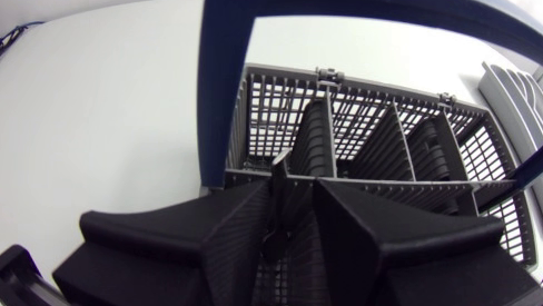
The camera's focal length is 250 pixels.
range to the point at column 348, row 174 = 0.238 m
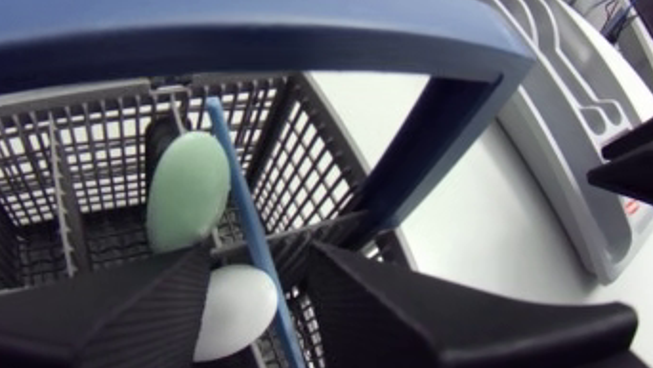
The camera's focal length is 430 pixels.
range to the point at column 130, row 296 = 0.058 m
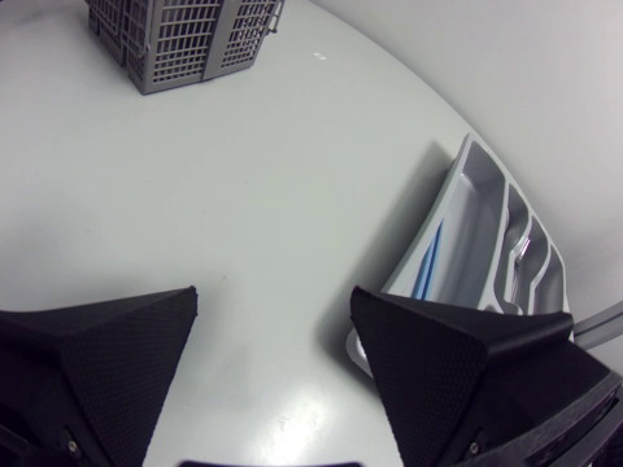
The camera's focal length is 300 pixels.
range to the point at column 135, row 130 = 0.201 m
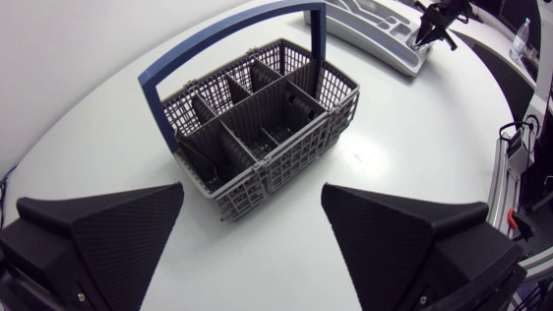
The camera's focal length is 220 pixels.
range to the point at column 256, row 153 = 0.312 m
